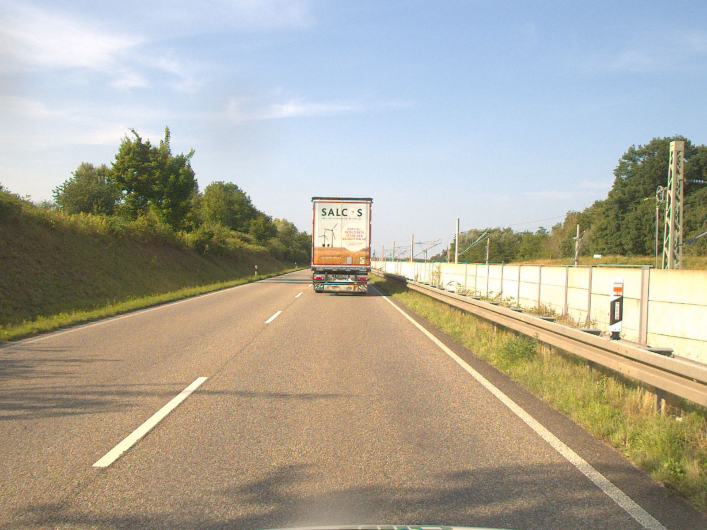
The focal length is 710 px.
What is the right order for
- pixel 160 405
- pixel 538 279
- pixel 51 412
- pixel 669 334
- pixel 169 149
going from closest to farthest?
pixel 51 412 < pixel 160 405 < pixel 669 334 < pixel 538 279 < pixel 169 149

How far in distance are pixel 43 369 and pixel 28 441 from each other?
4068 millimetres

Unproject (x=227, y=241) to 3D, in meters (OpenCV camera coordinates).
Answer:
(-11.51, -2.05, 65.40)

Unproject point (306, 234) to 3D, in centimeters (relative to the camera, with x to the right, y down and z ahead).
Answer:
(-197, -123, 2985)

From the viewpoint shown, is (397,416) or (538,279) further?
(538,279)

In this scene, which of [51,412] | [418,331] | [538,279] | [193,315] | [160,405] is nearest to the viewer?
[51,412]

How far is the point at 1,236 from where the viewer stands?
23.8m

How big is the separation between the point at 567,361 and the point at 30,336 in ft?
31.2

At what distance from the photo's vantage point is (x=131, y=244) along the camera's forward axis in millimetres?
38715

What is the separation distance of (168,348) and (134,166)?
108ft

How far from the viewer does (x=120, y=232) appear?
124ft

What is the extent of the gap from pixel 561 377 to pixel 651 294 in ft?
52.4

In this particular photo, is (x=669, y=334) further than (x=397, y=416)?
Yes

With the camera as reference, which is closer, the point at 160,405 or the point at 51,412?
the point at 51,412

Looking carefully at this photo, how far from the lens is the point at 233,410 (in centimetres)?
719

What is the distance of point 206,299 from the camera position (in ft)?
84.1

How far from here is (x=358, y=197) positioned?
2984cm

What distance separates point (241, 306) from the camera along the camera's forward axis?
22471 mm

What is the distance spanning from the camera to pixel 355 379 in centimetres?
914

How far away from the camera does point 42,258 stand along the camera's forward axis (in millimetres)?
24345

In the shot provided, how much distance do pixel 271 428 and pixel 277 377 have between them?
9.20ft

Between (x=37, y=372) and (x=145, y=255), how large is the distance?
30232 millimetres

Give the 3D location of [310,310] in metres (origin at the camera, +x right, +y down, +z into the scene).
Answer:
(-1.26, 1.29, 21.13)
